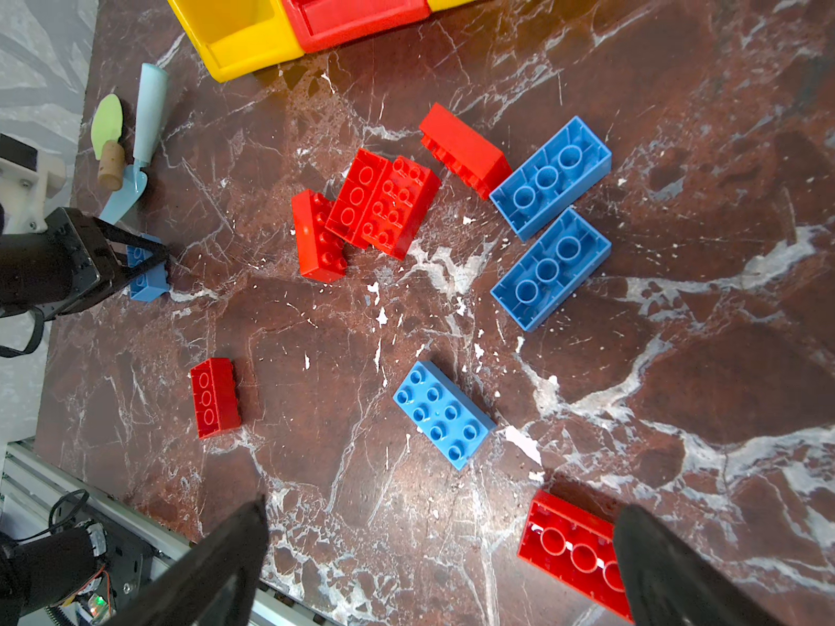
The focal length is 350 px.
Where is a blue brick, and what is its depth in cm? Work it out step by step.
Pixel: (572, 160)
Opposite edges: (531, 157), (572, 202)
Size in the image = sqrt((572 - 531)^2 + (202 - 157)^2) = 61 px
Real size: about 3.7 cm
Depth = focal length * real size / size in the image = 350 * 3.7 / 61 = 21.2 cm
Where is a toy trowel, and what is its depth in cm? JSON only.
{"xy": [153, 84], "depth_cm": 41.2}
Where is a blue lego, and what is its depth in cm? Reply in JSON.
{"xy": [572, 247], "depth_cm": 20.9}
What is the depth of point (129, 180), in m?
0.44
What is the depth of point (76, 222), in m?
0.31
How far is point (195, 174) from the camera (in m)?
0.40
